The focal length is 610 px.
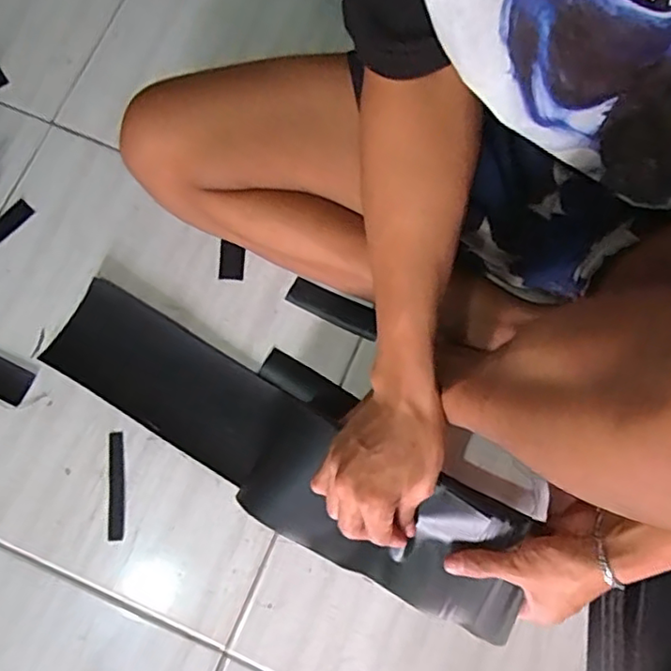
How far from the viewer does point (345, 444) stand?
455mm

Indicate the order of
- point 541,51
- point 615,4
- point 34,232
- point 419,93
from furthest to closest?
point 34,232 → point 419,93 → point 541,51 → point 615,4

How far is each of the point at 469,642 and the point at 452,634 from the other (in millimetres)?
16

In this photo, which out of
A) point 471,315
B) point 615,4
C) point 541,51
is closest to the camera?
point 615,4

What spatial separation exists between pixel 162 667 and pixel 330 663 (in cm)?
15.1

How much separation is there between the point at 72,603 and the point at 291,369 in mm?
291

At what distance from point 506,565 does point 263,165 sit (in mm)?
378

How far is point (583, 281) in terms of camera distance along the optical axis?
45.5 centimetres

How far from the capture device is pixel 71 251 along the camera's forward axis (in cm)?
62.3

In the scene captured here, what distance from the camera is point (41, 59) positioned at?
0.677 metres

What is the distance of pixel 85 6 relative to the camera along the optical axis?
689mm

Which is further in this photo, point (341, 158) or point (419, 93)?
point (341, 158)

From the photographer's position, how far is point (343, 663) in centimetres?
54.2

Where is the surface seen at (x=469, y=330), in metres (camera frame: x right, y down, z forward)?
(0.125, -0.004, 0.568)

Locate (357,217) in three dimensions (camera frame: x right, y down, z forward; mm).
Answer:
(19, -104, 537)

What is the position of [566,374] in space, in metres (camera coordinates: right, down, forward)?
(0.098, 0.017, 0.258)

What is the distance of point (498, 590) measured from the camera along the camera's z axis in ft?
1.624

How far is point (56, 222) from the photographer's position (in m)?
0.633

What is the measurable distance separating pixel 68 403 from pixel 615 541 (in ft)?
1.617

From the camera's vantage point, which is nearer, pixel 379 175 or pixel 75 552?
pixel 379 175

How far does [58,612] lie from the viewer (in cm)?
55.3

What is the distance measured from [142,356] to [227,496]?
16.4cm

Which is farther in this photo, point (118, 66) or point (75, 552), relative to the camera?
point (118, 66)
